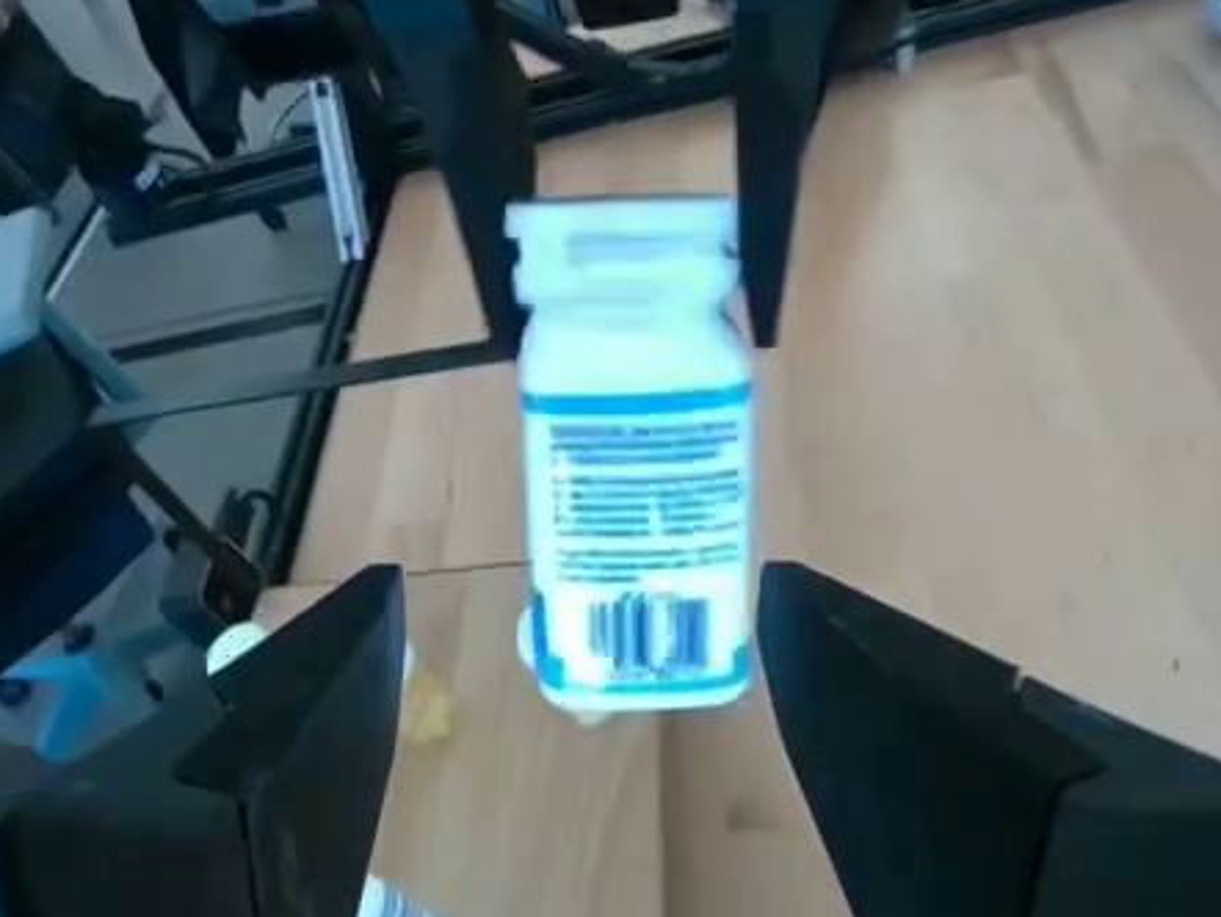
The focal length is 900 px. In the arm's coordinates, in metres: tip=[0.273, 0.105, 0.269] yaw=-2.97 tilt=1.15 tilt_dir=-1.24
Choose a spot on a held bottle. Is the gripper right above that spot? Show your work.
Held bottle: pixel (636, 462)
Spot straight below the gripper: below the image
Error right in the image ≈ 0.004 m
Error up in the image ≈ 0.029 m
Image right, in the arm's axes = (cos(yaw), sin(yaw)) = (cos(-2.97), sin(-2.97)) = (-0.985, -0.171)
Image up, in the arm's axes = (-sin(yaw), cos(yaw)) = (0.171, -0.985)
Move = error right × image right + error up × image up = 0.004 × (-0.985, -0.171) + 0.029 × (0.171, -0.985) = (0.001, -0.029) m
New position = tip + move = (0.273, 0.105) + (0.001, -0.029) = (0.274, 0.076) m
Length of the move = √(0.001² + (-0.029)²) = 0.029 m
Lined up (within 0.02 m)? 0.029 ≥ 0.02, so no
